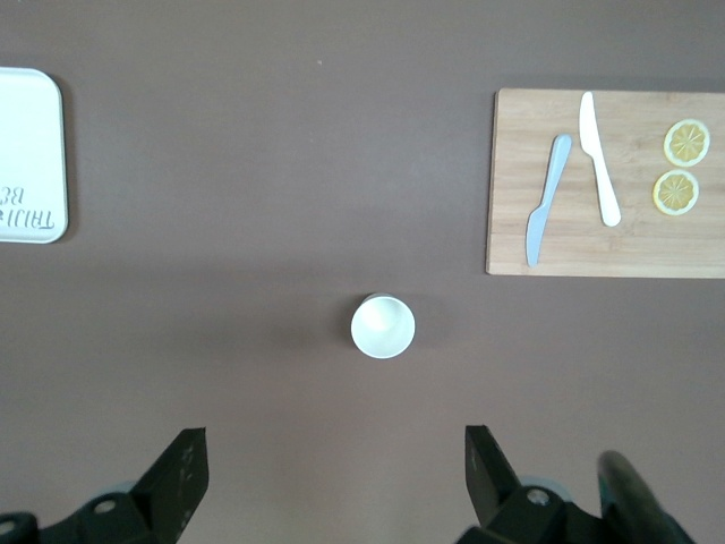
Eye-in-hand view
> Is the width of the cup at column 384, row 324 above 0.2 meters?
No.
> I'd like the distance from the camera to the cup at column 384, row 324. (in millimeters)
540 millimeters.
